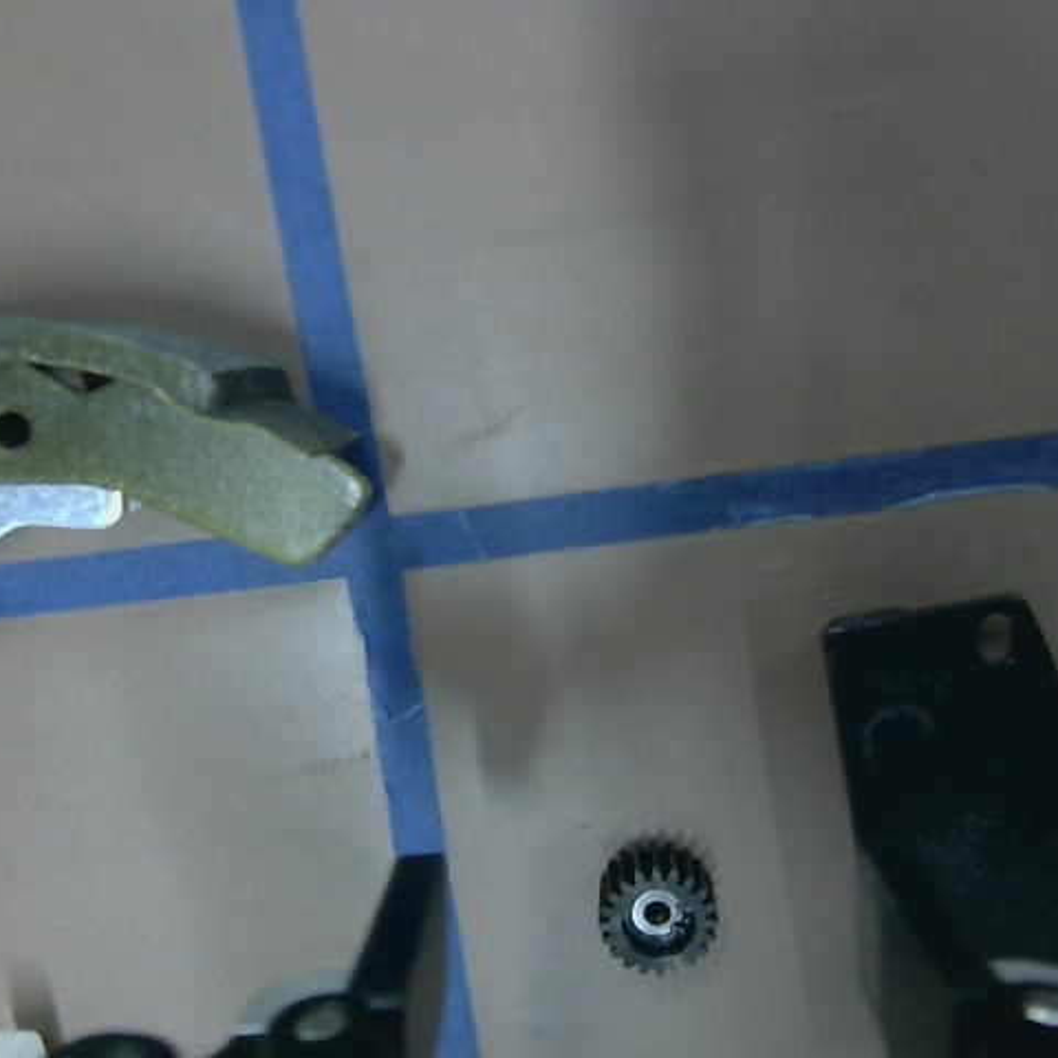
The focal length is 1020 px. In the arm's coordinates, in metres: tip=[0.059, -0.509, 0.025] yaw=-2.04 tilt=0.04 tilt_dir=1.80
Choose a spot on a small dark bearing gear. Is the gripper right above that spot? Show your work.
Small dark bearing gear: pixel (655, 887)
Going straight down, the gripper lands at: (642, 816)
Error right in the image ≈ 0.002 m
Error up in the image ≈ -0.011 m
Image right, in the arm's axes = (cos(yaw), sin(yaw)) = (cos(-2.04), sin(-2.04)) = (-0.452, -0.892)
Image up, in the arm's axes = (-sin(yaw), cos(yaw)) = (0.892, -0.452)
Move = error right · image right + error up · image up = 0.002 · (-0.452, -0.892) + (-0.011) · (0.892, -0.452) = (-0.011, 0.003) m
Target = tip + move = (0.059, -0.509) + (-0.011, 0.003) = (0.048, -0.506) m
Distance to move = √((-0.011)² + 0.003²) = 0.011 m
Lined up (within 0.02 m)? 0.011 < 0.02, so yes
